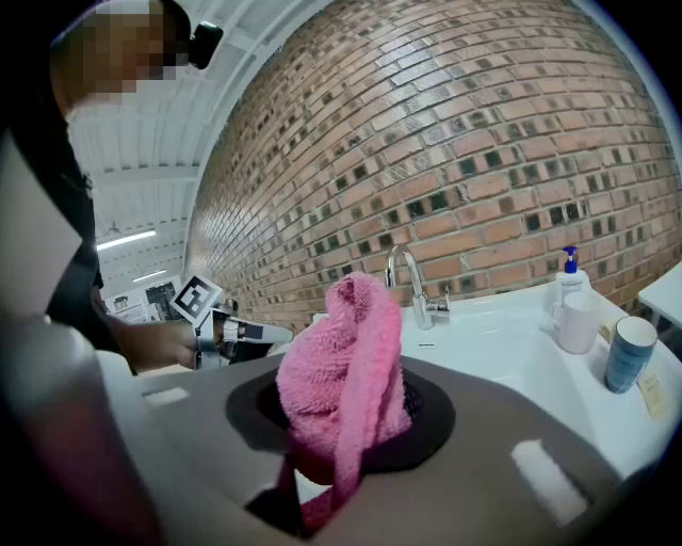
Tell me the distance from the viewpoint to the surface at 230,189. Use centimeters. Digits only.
97.1
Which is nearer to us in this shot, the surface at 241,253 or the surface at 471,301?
surface at 471,301
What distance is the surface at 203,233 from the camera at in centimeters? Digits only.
164.0
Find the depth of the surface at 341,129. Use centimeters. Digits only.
45.8
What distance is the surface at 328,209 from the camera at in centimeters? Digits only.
57.8
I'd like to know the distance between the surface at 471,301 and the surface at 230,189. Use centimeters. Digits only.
149.4
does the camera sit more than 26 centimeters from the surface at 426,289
Yes.
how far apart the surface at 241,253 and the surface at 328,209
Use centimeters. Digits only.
85.7
